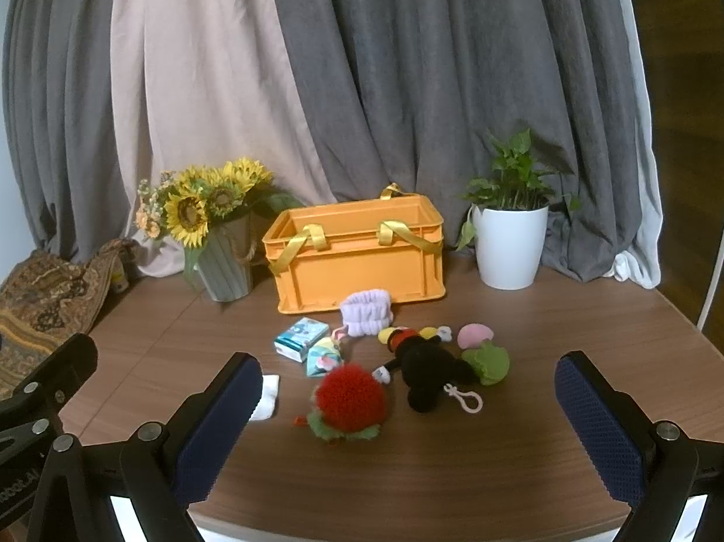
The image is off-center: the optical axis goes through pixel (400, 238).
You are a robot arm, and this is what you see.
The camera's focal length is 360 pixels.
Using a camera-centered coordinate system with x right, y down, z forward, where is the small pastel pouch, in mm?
[-105, 138, 439]

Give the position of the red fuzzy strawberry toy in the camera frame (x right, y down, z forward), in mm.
[-61, 161, 351]

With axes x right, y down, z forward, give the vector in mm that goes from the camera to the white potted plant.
[171, -27, 577]

